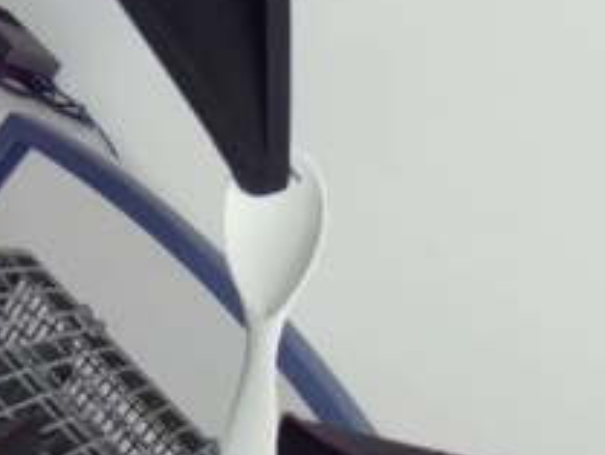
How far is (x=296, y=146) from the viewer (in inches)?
35.11

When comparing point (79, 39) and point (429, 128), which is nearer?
point (429, 128)

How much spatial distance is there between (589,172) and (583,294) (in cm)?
13.8

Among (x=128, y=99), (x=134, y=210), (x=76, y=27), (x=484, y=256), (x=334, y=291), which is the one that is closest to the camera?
(x=134, y=210)

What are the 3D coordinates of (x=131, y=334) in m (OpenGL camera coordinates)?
(-0.161, -0.102, -0.606)

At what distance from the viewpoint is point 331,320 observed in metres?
0.839

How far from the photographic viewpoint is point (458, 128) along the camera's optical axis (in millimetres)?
794

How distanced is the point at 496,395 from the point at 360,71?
445 millimetres

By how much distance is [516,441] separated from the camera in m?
0.715

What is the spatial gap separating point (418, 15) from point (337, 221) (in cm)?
29.3

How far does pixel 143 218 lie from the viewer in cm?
24.2

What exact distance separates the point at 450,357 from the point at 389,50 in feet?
1.299

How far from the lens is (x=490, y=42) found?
0.787 meters

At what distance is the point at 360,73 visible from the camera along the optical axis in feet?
2.831

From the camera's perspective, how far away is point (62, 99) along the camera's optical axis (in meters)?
1.026

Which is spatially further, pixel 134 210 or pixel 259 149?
pixel 134 210

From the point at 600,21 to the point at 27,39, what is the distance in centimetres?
91.7

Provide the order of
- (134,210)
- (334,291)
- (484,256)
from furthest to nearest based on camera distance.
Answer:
(334,291)
(484,256)
(134,210)

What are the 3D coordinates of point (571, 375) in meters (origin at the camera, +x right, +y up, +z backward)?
(0.314, -0.161, -0.699)

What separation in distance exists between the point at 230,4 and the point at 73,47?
3.543 feet

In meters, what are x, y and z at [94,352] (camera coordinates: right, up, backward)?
(-0.103, -0.062, -0.312)

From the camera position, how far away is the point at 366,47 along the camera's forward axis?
863 mm
